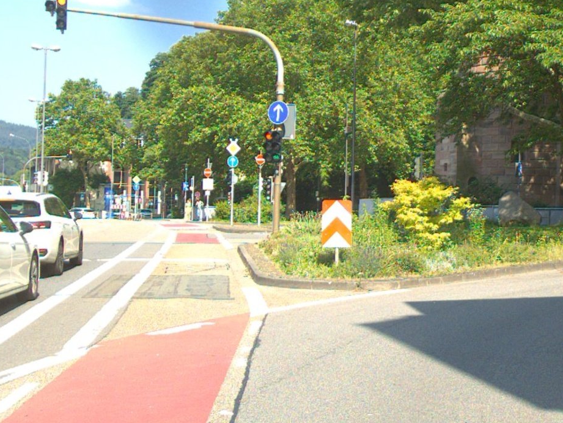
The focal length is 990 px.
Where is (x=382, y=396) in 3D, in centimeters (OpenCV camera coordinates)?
(78, 136, 759)

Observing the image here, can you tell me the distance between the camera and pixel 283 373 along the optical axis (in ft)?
28.3

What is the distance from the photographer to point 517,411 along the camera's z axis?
7046 mm

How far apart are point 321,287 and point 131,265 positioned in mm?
6786

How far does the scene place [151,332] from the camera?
36.5 feet

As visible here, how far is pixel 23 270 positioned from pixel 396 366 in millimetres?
6357

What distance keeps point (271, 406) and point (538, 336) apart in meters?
4.44

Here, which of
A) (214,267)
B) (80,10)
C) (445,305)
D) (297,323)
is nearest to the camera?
(297,323)

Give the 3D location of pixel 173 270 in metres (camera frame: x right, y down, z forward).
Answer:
(-2.14, 1.11, 19.84)

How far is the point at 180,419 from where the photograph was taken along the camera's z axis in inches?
278

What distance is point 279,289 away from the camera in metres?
15.8

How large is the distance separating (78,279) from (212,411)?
1120 cm

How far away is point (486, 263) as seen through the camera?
18469 mm

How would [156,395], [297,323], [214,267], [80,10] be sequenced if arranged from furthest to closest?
[80,10], [214,267], [297,323], [156,395]

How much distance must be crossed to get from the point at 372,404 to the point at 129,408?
1.78m

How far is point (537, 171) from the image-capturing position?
2342 inches

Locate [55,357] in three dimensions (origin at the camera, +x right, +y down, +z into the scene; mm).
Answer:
(-2130, 1312, 9567)

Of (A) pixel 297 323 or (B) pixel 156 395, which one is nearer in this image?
(B) pixel 156 395

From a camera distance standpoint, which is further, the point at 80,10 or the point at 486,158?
the point at 486,158

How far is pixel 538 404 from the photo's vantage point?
7227mm

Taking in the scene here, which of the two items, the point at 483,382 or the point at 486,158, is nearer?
the point at 483,382

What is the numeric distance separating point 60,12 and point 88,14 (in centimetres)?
75

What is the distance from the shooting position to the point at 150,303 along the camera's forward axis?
1402cm
